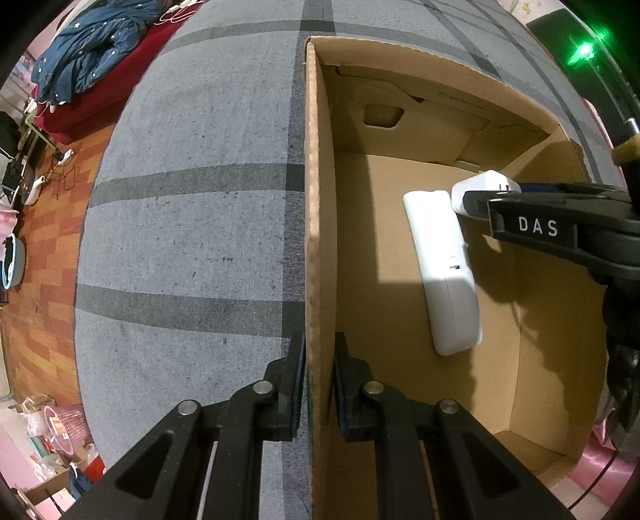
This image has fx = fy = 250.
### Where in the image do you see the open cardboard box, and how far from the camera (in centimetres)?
(320,200), 7.8 centimetres

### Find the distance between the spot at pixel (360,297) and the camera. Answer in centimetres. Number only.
18.2

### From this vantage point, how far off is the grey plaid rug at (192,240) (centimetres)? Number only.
18.3

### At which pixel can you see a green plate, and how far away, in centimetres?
green plate not found

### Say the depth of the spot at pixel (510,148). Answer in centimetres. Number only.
15.7

